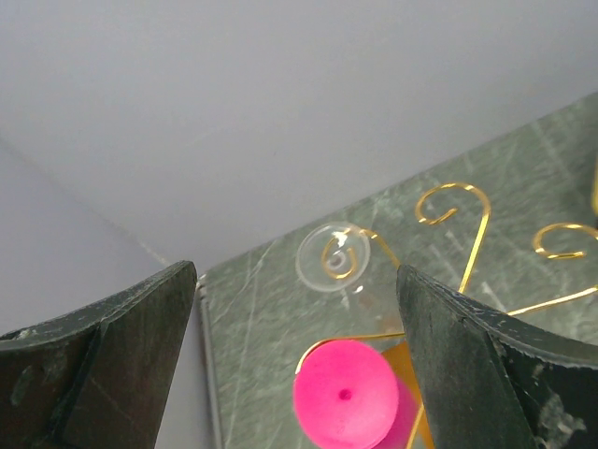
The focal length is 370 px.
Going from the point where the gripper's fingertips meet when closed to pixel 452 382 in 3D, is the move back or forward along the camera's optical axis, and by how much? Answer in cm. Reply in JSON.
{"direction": "back", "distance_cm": 5.5}

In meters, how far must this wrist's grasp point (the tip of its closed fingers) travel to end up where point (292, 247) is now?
0.630

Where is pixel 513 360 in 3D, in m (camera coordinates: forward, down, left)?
(0.068, 0.025, -0.040)

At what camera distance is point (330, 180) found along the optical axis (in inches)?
28.52

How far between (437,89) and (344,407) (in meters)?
0.567

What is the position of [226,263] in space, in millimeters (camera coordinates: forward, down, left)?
(818, 81, 160)

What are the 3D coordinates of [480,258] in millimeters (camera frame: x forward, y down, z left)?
(624, 54, -313)

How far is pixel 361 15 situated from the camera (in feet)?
1.664

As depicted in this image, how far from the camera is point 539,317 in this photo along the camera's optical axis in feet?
1.781

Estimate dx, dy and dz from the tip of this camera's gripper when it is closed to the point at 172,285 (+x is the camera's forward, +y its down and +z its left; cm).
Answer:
(-2.4, 0.1, 4.4)

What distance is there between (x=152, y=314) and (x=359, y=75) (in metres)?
0.553

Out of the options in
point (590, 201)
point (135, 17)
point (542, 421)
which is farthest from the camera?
point (590, 201)

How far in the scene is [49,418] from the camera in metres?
0.066

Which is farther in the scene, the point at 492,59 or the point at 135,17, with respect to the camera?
the point at 492,59

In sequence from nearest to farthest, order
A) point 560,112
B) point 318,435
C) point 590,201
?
point 318,435 < point 590,201 < point 560,112

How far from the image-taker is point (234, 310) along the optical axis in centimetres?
74.3

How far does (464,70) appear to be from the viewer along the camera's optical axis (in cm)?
61.8

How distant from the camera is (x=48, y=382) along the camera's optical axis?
6.5 cm

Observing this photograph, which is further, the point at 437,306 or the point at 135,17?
the point at 135,17

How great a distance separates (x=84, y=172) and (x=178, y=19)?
276mm

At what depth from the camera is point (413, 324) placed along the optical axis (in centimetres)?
12.9

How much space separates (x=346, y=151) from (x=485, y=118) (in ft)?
0.943

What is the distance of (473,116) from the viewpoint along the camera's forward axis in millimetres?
698

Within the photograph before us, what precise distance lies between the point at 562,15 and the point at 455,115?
0.210 metres

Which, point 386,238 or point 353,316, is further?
point 386,238

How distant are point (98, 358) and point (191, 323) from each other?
2.306ft

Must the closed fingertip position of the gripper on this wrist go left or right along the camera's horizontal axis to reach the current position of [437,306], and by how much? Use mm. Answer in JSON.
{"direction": "right", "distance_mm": 39}
